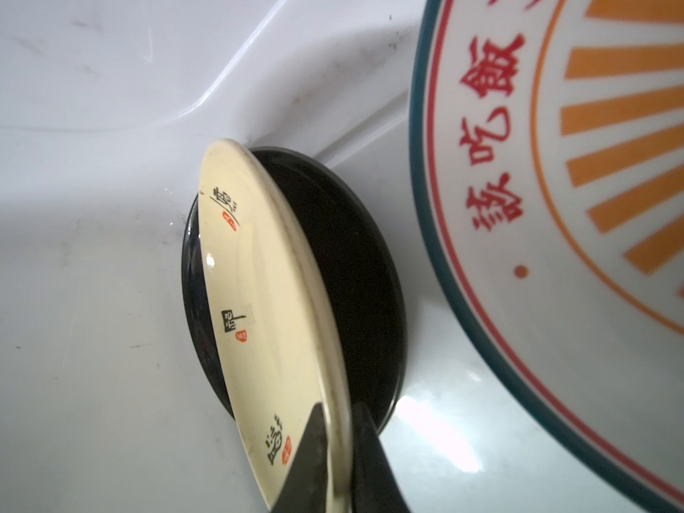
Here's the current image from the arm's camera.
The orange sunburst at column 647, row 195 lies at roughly 7cm from the camera.
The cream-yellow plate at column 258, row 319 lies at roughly 16cm from the camera.
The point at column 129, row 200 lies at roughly 18cm from the camera.
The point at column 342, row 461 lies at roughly 7cm from the camera.
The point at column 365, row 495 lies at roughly 6cm from the camera.
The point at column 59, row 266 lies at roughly 17cm from the camera.
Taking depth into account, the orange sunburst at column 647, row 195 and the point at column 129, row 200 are 23cm apart.
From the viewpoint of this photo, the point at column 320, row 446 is 7cm away.
